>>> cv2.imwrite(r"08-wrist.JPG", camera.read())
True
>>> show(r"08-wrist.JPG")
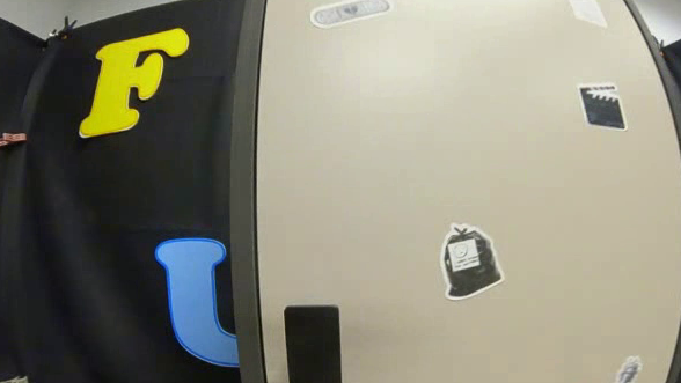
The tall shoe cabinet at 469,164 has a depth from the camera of 0.22m.
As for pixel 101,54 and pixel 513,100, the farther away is pixel 101,54.
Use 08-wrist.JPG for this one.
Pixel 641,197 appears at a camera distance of 0.22m.
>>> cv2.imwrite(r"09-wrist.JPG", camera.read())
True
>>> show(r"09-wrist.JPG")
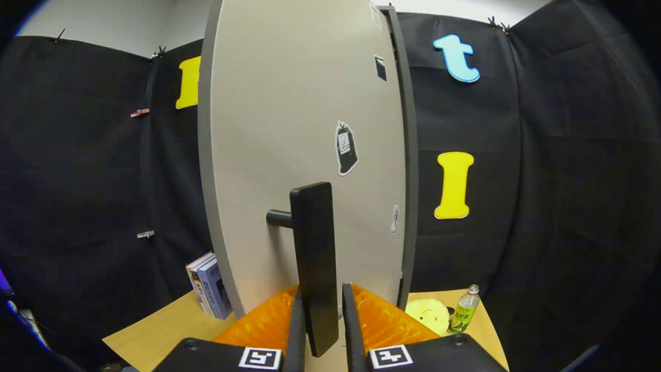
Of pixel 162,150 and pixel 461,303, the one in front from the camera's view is pixel 461,303.
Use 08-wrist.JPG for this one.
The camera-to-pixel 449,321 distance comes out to 0.20m.
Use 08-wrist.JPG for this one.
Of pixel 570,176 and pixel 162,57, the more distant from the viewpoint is pixel 162,57.
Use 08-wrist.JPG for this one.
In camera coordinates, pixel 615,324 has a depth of 0.20m.
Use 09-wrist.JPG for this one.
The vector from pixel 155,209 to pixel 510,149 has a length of 1.65m.
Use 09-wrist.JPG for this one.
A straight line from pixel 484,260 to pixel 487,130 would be 0.68m long.
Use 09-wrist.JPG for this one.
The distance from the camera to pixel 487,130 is 0.84m.
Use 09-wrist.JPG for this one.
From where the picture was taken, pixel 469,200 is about 0.90m away.
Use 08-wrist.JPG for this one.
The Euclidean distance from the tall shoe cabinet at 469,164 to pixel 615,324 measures 0.17m.
